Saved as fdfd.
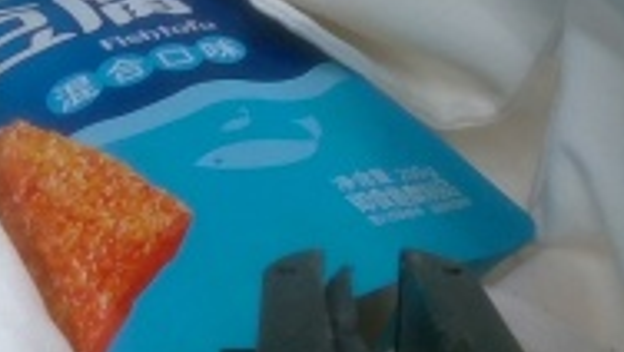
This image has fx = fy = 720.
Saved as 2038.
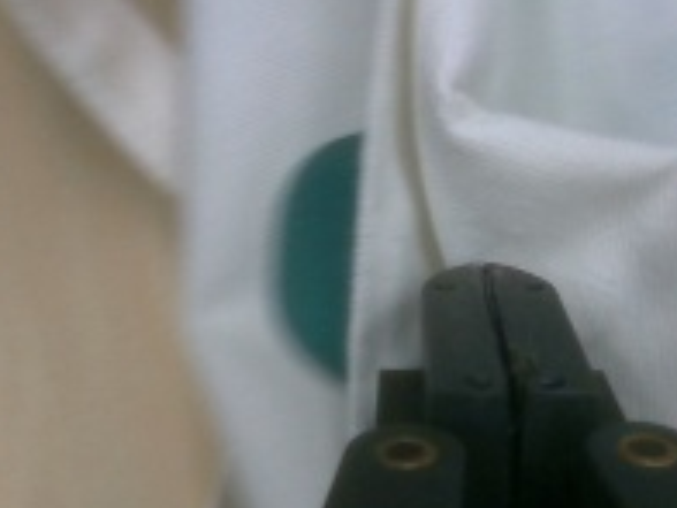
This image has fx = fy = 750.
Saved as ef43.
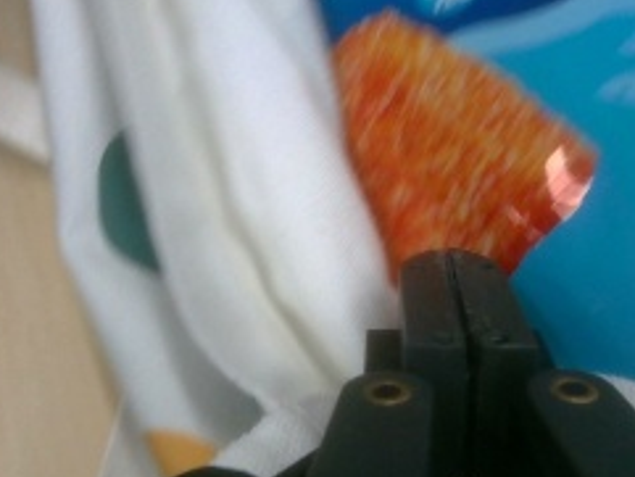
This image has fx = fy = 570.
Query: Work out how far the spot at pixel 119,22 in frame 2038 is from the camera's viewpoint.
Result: 217 millimeters
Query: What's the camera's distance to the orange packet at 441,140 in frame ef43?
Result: 118 millimeters
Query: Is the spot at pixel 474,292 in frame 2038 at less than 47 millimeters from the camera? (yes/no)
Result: no
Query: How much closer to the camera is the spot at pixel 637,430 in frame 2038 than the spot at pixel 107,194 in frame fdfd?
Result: 98 millimeters
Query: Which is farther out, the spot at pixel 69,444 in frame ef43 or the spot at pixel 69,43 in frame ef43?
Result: the spot at pixel 69,444 in frame ef43
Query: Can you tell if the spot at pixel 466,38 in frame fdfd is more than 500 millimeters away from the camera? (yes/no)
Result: no
